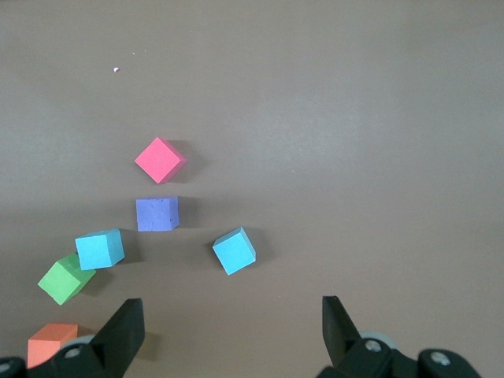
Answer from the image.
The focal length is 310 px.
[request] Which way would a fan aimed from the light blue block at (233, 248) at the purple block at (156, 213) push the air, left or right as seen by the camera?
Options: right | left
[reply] left
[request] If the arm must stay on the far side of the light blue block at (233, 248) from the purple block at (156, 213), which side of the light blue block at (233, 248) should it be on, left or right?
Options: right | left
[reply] right
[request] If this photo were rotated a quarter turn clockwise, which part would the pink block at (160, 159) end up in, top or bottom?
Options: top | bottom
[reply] top
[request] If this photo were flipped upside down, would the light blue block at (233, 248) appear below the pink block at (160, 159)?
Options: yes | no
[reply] no
